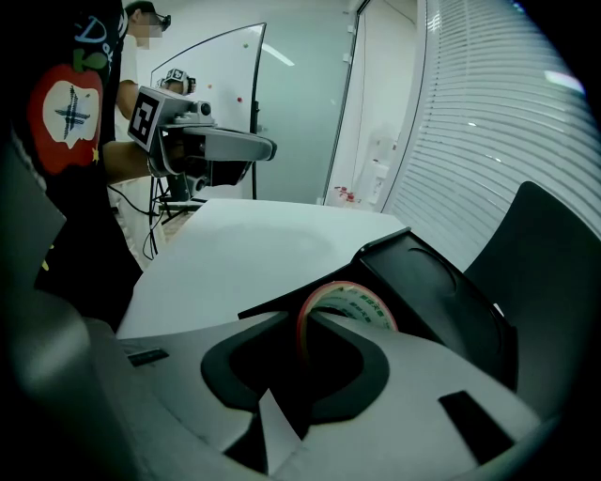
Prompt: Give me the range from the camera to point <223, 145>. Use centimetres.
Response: 12.3cm

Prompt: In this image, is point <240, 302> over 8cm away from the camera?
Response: yes

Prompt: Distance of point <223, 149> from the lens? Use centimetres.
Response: 12.6cm

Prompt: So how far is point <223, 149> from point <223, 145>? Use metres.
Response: 0.005m

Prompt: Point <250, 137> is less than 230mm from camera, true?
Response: yes

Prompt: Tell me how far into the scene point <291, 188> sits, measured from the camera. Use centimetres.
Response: 139.4cm

